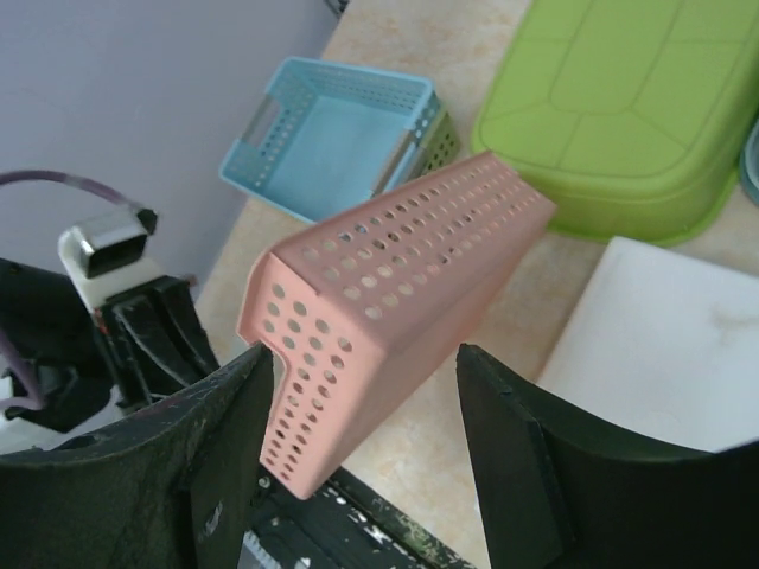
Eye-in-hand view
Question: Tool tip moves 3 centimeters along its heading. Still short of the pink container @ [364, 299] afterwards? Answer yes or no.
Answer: yes

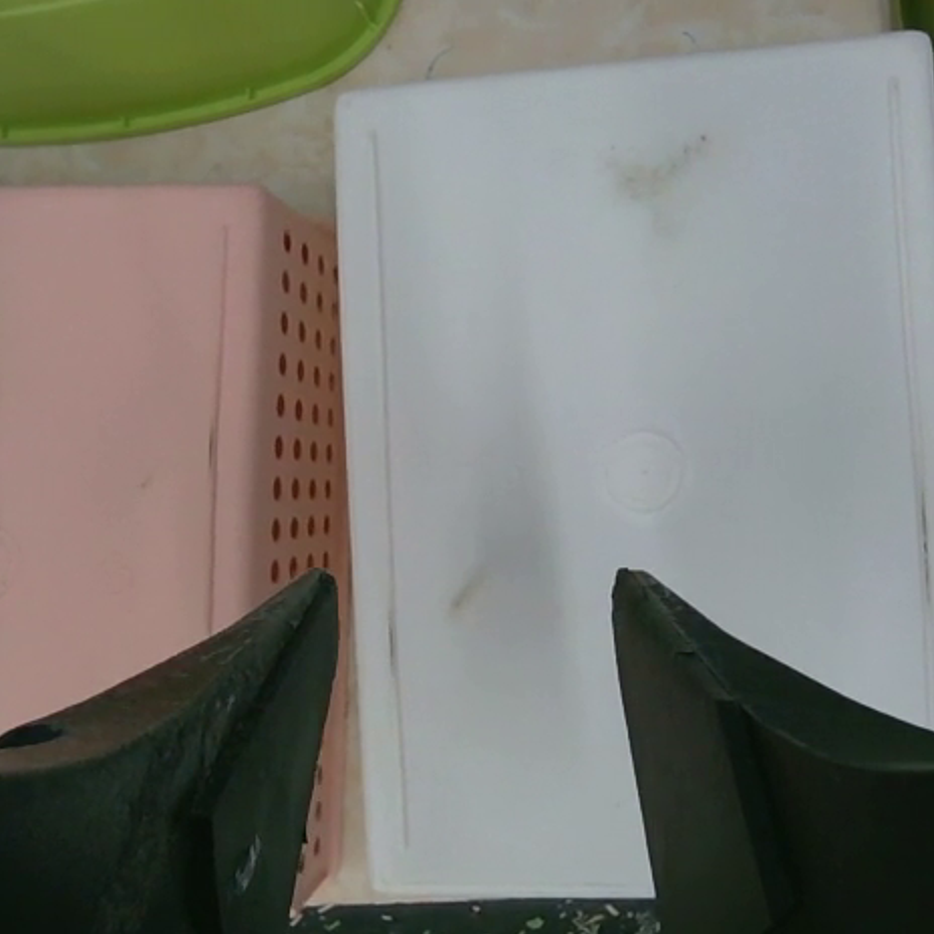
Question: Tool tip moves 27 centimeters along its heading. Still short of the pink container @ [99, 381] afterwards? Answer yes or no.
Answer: no

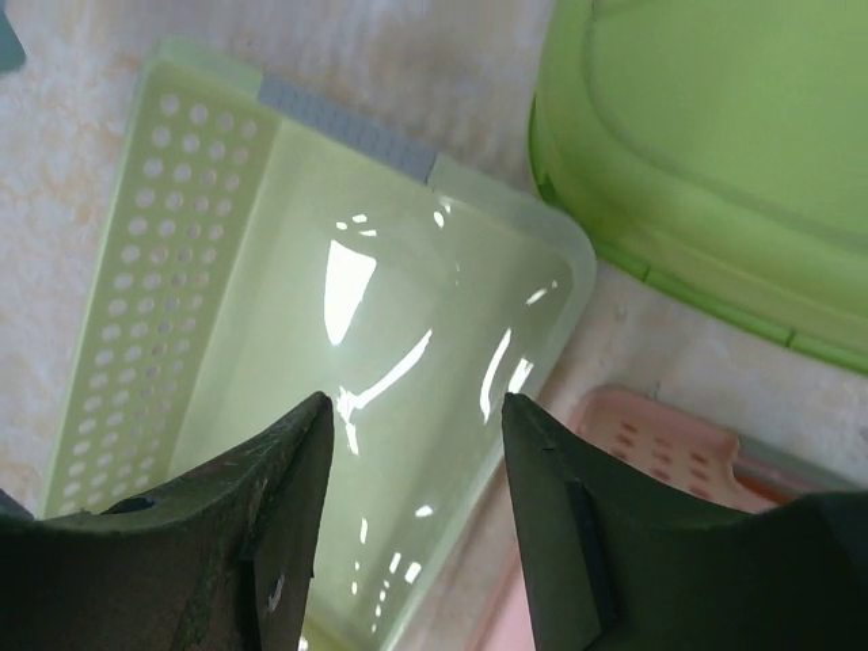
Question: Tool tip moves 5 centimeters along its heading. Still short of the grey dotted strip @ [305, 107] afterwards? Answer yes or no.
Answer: yes

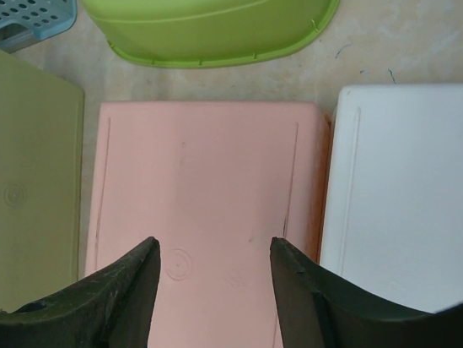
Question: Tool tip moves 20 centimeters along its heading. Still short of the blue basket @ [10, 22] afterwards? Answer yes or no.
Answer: yes

